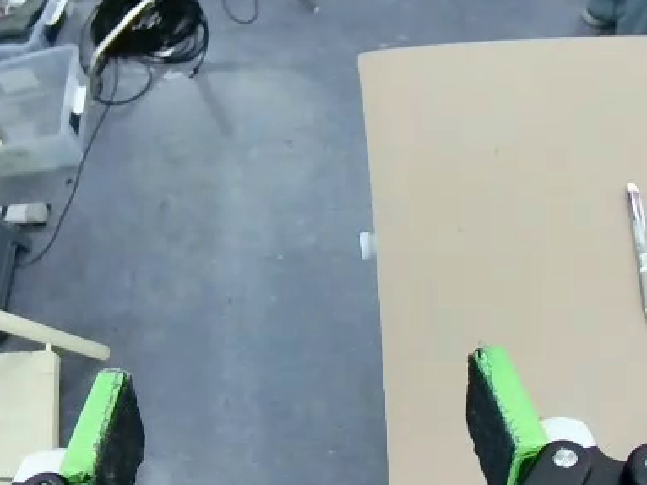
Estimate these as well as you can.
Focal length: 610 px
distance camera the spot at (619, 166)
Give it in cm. around 57.2 centimetres
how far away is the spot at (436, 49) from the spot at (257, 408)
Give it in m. around 1.017 metres
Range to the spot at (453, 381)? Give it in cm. around 51.0 centimetres
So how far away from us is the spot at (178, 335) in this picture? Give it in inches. around 59.3 inches
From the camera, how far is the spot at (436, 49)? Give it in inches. around 25.6 inches
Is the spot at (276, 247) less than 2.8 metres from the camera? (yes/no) yes
